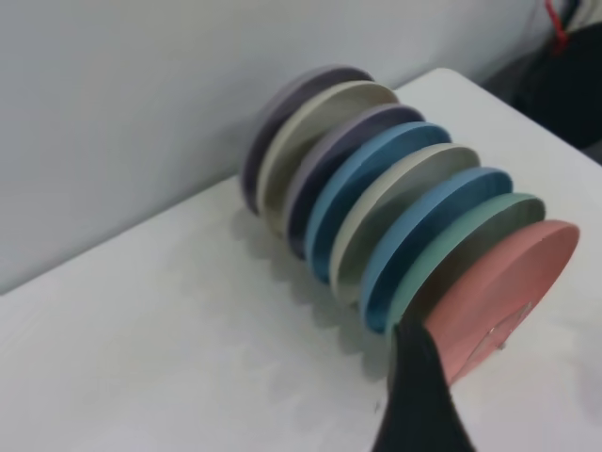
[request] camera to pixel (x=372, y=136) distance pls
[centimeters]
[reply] Pixel (x=372, y=136) lies at roughly 53.4 cm from the camera.
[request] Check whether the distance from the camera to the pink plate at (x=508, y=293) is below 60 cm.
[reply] Yes.
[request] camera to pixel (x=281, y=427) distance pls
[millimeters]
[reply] Pixel (x=281, y=427) is at a depth of 539 mm.
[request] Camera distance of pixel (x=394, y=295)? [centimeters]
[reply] In camera coordinates, pixel (x=394, y=295) has a depth of 47.8 cm.
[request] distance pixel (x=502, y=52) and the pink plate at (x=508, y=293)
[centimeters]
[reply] The distance of pixel (x=502, y=52) from the pink plate at (x=508, y=293) is about 64.5 cm.
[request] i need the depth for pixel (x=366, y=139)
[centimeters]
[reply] Pixel (x=366, y=139) is at a depth of 53.2 cm.
